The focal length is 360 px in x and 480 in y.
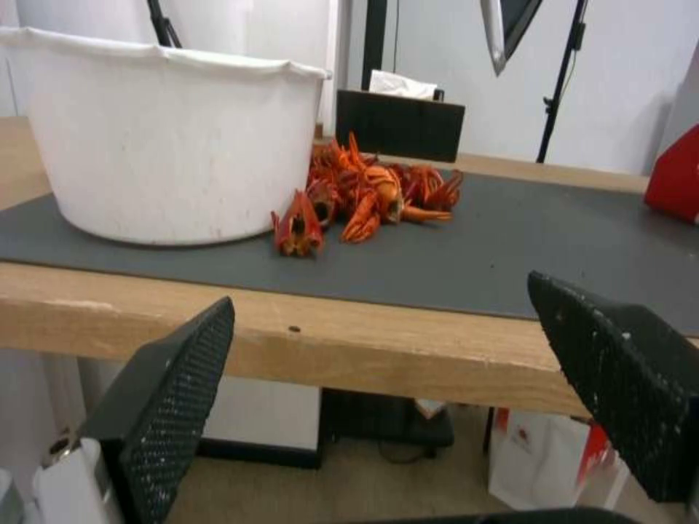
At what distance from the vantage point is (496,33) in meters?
0.94

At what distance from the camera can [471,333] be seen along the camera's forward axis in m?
0.19

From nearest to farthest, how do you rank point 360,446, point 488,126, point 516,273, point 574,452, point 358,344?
point 358,344 → point 516,273 → point 574,452 → point 360,446 → point 488,126

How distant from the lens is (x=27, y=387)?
74.8 centimetres

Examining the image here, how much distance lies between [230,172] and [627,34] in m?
3.40

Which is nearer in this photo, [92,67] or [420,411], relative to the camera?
[92,67]

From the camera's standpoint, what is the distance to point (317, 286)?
8.40 inches

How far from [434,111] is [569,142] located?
288.6 cm

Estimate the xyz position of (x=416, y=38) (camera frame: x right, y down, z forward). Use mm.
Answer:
(501, -1320, 2721)

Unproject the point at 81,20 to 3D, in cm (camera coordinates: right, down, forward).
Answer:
(-57.8, -39.4, 74.2)

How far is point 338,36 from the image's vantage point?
30.14 inches

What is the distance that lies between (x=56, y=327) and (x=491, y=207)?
395 mm

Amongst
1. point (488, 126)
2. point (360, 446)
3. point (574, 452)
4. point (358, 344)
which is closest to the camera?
point (358, 344)

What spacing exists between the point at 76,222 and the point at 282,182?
13.6 cm

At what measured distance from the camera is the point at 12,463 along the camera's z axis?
0.75 m

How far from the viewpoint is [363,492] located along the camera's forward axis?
1.04 m

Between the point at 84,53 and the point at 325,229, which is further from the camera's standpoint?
the point at 325,229

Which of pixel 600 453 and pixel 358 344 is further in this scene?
pixel 600 453

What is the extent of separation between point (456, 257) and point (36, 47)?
0.27m

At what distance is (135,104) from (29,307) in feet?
0.30

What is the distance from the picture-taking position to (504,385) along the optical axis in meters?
0.18

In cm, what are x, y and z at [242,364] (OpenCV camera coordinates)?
(-5.5, 3.7, 17.7)

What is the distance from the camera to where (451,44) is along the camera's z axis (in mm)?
2724
